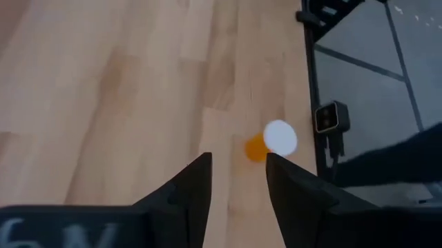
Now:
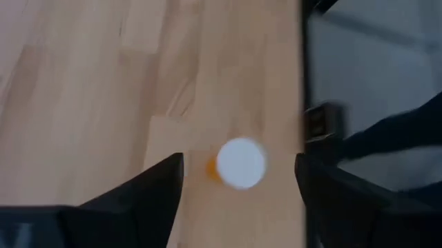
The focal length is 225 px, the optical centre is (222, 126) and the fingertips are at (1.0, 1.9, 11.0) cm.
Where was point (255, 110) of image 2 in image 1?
[278, 107]
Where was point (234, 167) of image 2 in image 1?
[276, 139]
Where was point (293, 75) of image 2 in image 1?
[304, 84]
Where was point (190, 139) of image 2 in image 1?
[232, 126]
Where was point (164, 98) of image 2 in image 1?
[212, 95]
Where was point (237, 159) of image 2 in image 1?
[277, 134]
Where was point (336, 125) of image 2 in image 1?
[343, 118]
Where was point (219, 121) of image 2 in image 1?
[253, 114]
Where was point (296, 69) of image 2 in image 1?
[306, 80]
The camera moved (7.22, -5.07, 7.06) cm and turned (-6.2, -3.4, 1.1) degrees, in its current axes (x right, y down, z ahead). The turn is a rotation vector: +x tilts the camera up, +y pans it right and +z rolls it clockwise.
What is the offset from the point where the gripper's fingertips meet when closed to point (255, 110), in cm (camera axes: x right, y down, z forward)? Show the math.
Match in image 1: (278, 107)
Lens distortion: small
With the camera's turn undone = (278, 107) rotated by (6.2, 3.4, -1.1) degrees = (293, 80)
Disparity in x = 293 - 255 = 38 px
Pixels from centre = 293 - 222 = 71 px
Depth = (focal length × move right - pixels from centre × move ahead) / disparity = (225 × 7.22 - 71 × 7.06) / 38 = (1624.5 - 501.26) / 38 = 1123.24 / 38 = 29.6 cm
Right of the camera = (x - centre x) × depth / focal length = (255 - 222) × 29.6 / 225 = 4.3 cm
Down from the camera = (y - centre y) × depth / focal length = (110 - 126) × 29.6 / 225 = -2.1 cm
Offset = (right, down, depth) - fingertips = (4.3, -2.1, 29.6) - (1.0, 1.9, 11.0) = (3.3, -4.0, 18.6) cm
Between the fingers? no
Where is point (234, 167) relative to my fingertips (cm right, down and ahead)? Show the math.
Match in image 1: (276, 139)
Lens distortion: small
With the camera's turn undone = (276, 139) rotated by (6.2, 3.4, -1.1) degrees = (290, 113)
Disparity in x = 290 - 234 = 56 px
Pixels from centre = 290 - 222 = 68 px
Depth = (focal length × move right - pixels from centre × move ahead) / disparity = (225 × 7.22 - 68 × 7.06) / 56 = (1624.5 - 480.08) / 56 = 1144.42 / 56 = 20.4 cm
Right of the camera = (x - centre x) × depth / focal length = (234 - 222) × 20.4 / 225 = 1.1 cm
Down from the camera = (y - centre y) × depth / focal length = (167 - 126) × 20.4 / 225 = 3.7 cm
Offset = (right, down, depth) - fingertips = (1.1, 3.7, 20.4) - (1.0, 1.9, 11.0) = (0.1, 1.8, 9.4) cm
Between the fingers? no
